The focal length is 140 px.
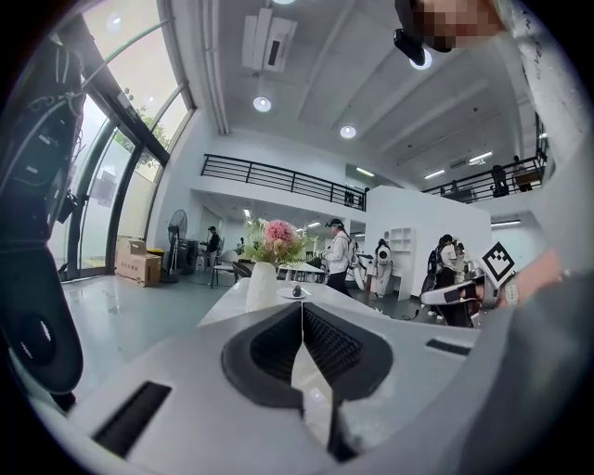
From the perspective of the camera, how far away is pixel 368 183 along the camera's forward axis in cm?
657.0

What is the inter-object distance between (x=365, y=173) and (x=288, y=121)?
4107 millimetres

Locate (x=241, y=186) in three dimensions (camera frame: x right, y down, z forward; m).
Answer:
(-1.707, -1.402, 3.825)

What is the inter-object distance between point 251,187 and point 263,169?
778 mm

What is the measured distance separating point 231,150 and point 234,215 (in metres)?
3.398

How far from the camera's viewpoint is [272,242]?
0.303 m

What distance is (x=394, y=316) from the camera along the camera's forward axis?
1.871 meters

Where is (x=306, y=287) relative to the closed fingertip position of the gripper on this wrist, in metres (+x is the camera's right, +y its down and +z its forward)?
(0.039, 0.313, 0.827)

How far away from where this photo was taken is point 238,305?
0.470 metres

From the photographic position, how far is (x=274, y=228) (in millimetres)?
295

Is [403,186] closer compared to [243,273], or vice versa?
[243,273]

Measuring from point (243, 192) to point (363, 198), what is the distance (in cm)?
439.9

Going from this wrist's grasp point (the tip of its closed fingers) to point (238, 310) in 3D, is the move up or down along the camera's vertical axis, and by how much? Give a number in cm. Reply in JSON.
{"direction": "down", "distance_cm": 21.2}

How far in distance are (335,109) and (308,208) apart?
3.741 metres

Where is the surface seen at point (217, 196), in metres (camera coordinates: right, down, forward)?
(-3.075, -1.437, 4.707)

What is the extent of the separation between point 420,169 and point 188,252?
9.750 metres

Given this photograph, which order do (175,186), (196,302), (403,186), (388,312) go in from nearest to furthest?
(196,302)
(388,312)
(175,186)
(403,186)

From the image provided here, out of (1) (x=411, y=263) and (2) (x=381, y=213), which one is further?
(2) (x=381, y=213)

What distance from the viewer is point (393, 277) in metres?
3.338

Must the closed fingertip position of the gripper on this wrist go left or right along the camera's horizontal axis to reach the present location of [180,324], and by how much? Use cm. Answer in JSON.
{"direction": "left", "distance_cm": 126.7}

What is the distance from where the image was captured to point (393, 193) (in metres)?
3.762

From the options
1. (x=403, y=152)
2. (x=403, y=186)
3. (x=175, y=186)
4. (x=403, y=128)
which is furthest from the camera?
(x=403, y=186)

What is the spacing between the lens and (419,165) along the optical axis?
5222mm

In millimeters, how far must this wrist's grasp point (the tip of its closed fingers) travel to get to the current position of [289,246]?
219

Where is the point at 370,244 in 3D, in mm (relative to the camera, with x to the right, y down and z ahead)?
(2377, 334, 4410)

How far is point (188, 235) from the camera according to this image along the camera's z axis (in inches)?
142.65

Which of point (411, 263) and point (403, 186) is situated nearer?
point (411, 263)
